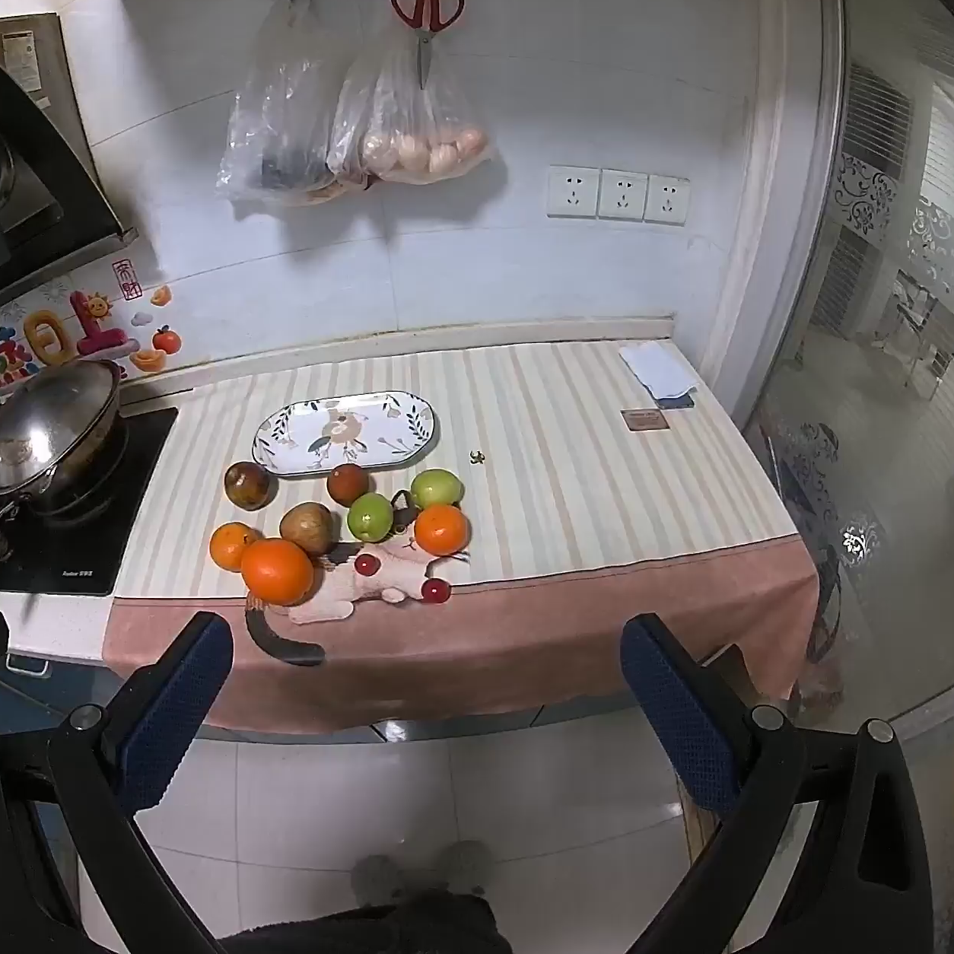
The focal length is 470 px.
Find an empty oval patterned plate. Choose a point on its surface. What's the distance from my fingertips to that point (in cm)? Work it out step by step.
Where the fingertips would meet: at (428, 610), depth ≈ 12.9 cm
Empty oval patterned plate: at (414, 440), depth ≈ 69.4 cm
Forward = object depth - fingertip depth = 69.4 - 12.9 = 56.5 cm
Right of the fingertips ≈ -1.6 cm
Down from the fingertips ≈ -9.7 cm
Distance = √(forward² + right² + down²) = √(56.5² + (-1.6)² + (-9.7)²) = 57.3 cm
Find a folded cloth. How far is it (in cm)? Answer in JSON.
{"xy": [656, 371], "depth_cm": 75.4}
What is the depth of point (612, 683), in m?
0.605
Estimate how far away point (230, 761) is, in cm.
107.5
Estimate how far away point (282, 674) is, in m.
0.498
